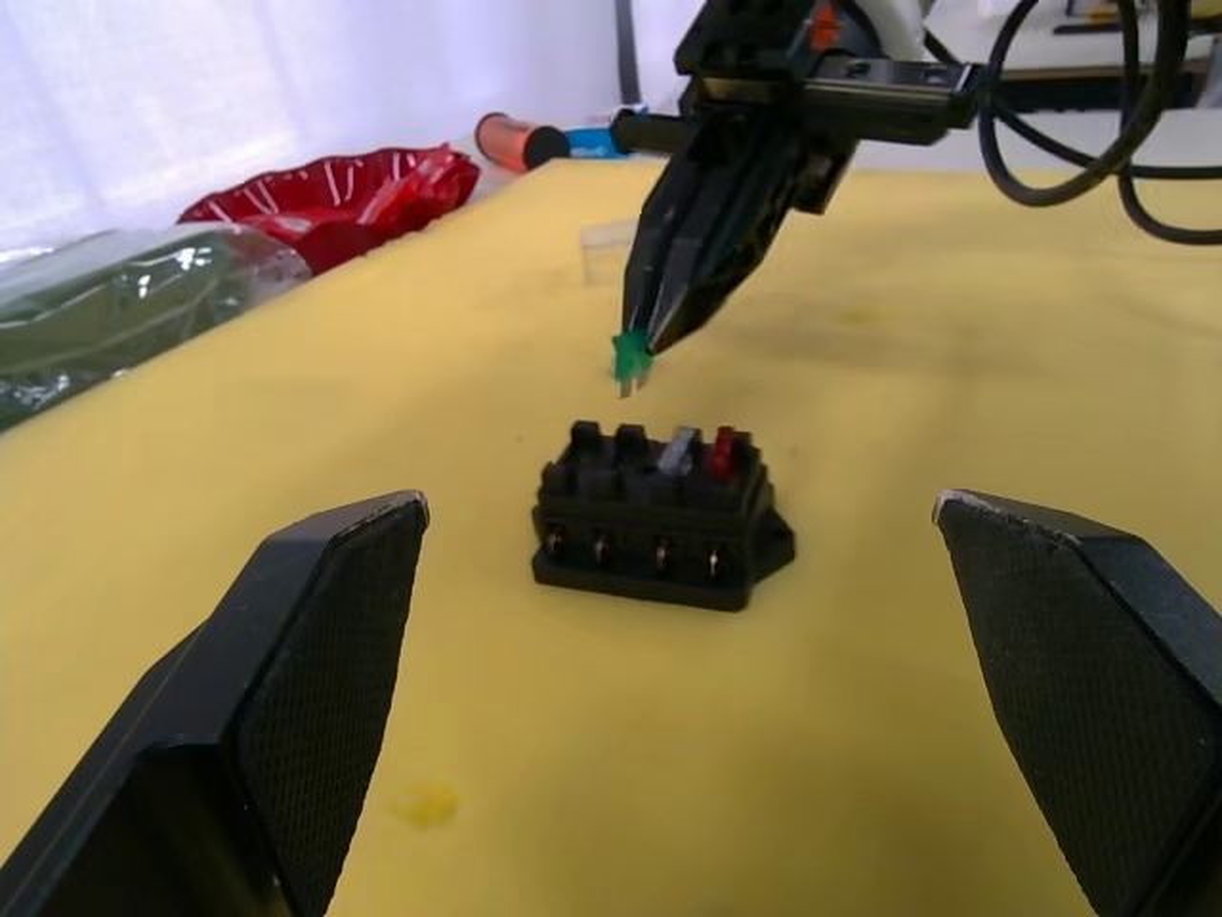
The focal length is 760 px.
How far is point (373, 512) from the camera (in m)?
0.09
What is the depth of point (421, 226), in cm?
56.5
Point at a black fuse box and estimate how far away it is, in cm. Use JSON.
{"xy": [652, 520], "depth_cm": 21.1}
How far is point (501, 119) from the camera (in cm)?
75.3
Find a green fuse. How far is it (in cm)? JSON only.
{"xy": [634, 362], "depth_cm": 20.7}
